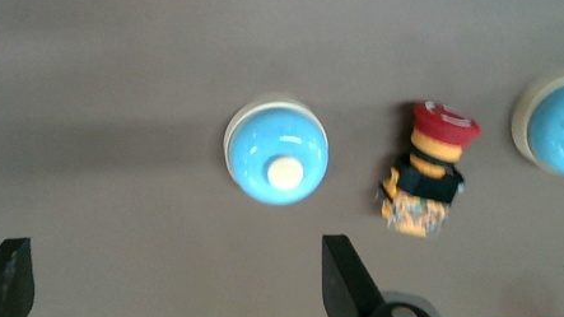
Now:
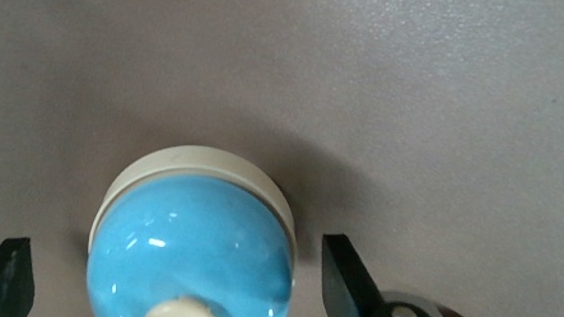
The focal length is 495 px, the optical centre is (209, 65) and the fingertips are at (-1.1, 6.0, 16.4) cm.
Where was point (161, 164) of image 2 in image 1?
[244, 114]
